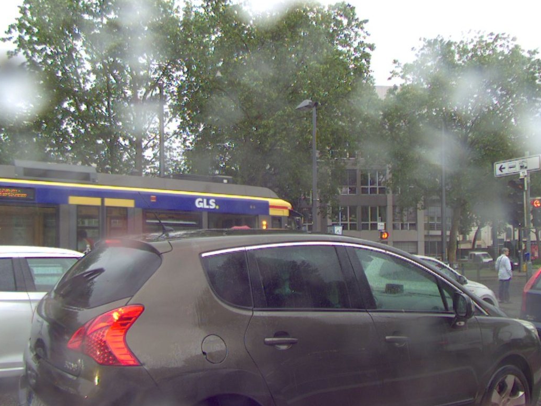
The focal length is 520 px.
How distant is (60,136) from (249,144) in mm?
14600

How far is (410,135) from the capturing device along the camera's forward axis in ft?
153

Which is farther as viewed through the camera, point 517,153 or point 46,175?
point 517,153

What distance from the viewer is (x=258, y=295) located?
113 inches

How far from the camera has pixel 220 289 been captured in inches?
108

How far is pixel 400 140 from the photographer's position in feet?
150

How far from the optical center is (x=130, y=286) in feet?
8.41

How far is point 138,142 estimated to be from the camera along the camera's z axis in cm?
3778

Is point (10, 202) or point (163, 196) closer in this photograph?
point (10, 202)

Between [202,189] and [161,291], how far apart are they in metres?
10.8

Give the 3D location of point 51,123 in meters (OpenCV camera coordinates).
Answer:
(-13.67, -4.79, 31.61)

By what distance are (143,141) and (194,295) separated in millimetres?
34853

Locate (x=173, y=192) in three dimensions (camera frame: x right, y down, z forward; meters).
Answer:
(-2.43, -0.25, 12.76)

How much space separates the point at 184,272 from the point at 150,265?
0.68 feet

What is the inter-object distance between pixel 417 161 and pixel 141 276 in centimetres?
4252

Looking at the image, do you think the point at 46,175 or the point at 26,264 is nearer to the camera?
the point at 26,264

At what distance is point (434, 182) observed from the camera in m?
47.5

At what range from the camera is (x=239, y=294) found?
9.43 feet

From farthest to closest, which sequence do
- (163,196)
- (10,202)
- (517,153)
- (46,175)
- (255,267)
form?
1. (517,153)
2. (163,196)
3. (46,175)
4. (10,202)
5. (255,267)

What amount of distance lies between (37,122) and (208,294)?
119ft

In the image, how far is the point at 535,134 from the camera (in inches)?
1746

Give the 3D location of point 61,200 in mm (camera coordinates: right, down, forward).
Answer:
(-4612, -57, 11051)

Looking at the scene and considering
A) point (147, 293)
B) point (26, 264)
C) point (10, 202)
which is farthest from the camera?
point (10, 202)
